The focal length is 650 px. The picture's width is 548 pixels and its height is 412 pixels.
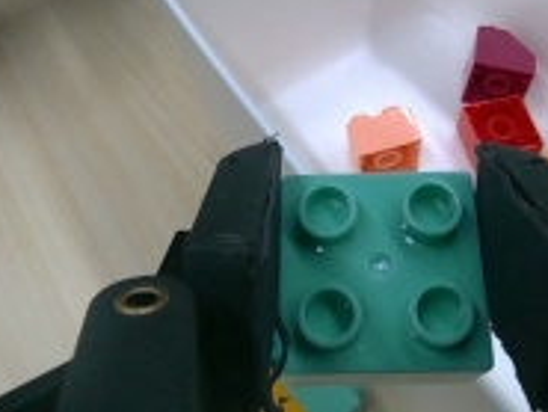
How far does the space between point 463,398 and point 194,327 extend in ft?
0.382

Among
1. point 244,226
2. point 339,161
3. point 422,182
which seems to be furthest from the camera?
point 339,161

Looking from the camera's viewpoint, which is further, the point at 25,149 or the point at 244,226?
the point at 25,149

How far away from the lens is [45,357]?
0.314 meters

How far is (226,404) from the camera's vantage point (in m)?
0.081

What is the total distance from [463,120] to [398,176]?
0.734 ft

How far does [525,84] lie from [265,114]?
0.139 m

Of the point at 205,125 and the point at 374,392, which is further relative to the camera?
the point at 205,125

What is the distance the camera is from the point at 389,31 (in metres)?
0.366

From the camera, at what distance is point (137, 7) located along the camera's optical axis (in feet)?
1.377

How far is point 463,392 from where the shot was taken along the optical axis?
0.158m

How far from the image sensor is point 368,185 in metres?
0.111

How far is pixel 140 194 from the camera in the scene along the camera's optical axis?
0.350m

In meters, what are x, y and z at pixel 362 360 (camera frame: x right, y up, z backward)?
(0.013, -0.022, -0.095)

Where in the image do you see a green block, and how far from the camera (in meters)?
(380, 280), 0.101 meters

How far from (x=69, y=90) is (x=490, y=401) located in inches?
12.70

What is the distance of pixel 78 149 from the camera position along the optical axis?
37.0 cm

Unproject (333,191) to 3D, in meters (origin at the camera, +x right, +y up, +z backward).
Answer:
(0.010, 0.003, -0.109)
